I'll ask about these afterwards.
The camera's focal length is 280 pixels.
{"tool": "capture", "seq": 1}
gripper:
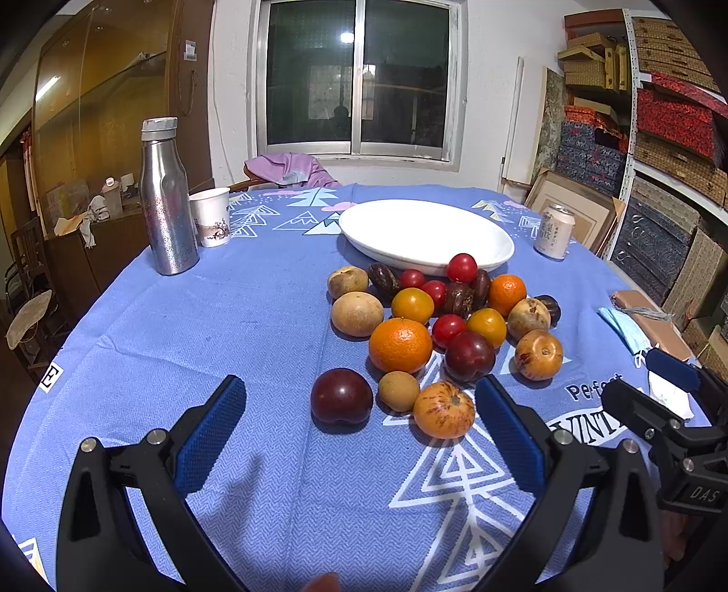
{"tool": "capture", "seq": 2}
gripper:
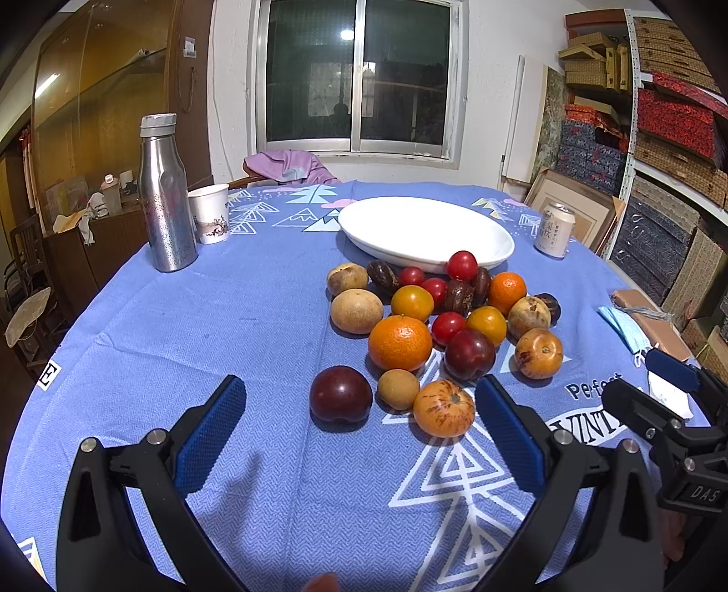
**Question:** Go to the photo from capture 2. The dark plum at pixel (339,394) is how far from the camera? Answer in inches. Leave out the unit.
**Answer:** 6.2

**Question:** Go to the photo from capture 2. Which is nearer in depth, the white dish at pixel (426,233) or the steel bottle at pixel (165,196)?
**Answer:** steel bottle

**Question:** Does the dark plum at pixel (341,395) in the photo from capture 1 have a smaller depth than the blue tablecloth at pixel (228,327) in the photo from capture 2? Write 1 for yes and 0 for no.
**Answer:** 1

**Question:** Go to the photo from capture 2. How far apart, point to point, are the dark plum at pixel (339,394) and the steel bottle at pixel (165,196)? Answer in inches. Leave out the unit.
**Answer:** 12.7

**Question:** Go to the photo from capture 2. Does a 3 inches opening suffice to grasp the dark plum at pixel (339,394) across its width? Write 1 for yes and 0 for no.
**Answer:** 1

